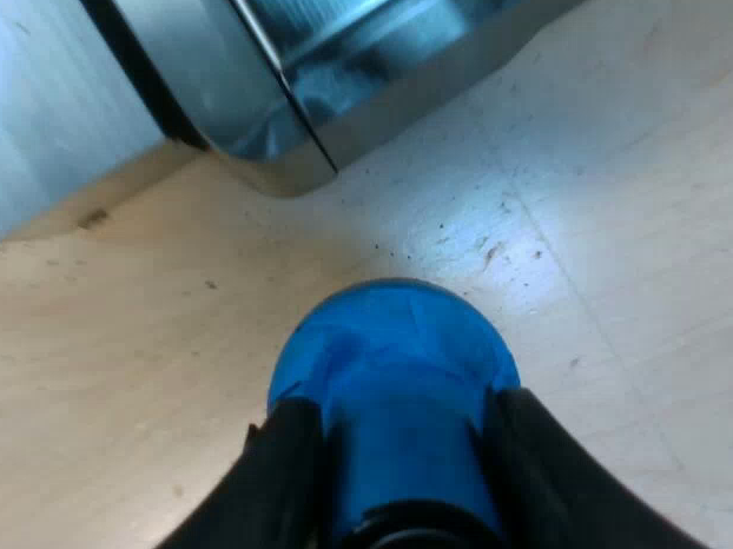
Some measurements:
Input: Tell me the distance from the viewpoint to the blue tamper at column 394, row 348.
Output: Close to 12.6cm.
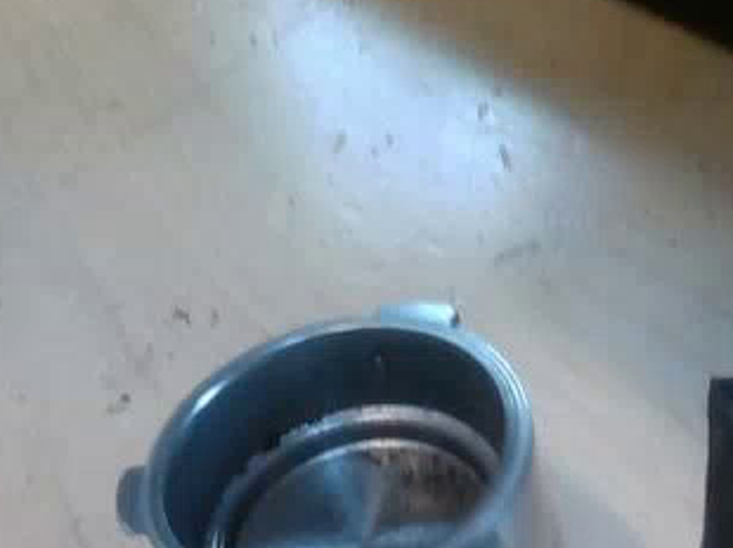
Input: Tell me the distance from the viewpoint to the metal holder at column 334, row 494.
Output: Close to 24.5cm.
